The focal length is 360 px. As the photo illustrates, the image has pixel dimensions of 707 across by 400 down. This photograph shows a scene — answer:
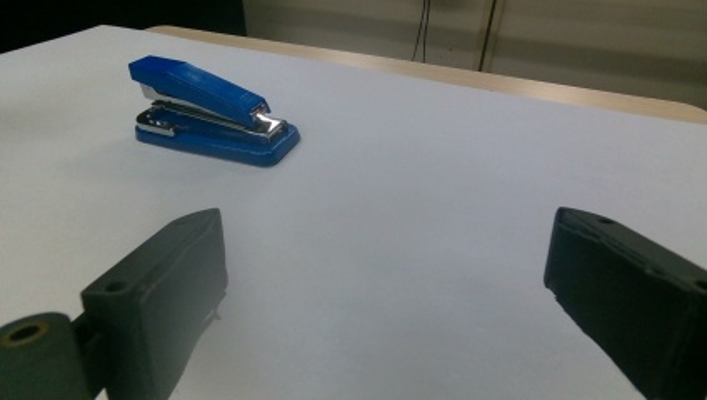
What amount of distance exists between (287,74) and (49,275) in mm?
286

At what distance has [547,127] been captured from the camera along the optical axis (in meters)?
0.298

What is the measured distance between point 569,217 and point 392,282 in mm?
111

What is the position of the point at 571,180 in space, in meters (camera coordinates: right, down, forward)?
(0.148, -0.013, 0.245)

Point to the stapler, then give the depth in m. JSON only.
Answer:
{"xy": [212, 110], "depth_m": 0.266}

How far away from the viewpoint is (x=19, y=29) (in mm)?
755

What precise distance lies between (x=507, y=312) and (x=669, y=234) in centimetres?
11.8

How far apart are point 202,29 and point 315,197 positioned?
3.758 ft

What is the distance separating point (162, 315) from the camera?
6.5cm

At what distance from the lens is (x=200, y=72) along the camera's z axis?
27.2 cm

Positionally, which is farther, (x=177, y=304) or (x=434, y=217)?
(x=434, y=217)

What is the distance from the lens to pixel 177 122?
0.284 metres

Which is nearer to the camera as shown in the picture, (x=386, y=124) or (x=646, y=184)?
(x=646, y=184)

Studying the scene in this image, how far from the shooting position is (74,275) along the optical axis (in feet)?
0.631

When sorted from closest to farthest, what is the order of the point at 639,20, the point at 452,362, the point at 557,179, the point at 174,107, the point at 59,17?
the point at 452,362, the point at 557,179, the point at 174,107, the point at 59,17, the point at 639,20

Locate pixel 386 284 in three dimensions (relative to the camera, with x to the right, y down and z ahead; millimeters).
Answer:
(17, 43, 185)

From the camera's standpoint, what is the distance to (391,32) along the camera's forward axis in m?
1.423

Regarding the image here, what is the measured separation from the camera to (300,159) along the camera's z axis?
0.271m
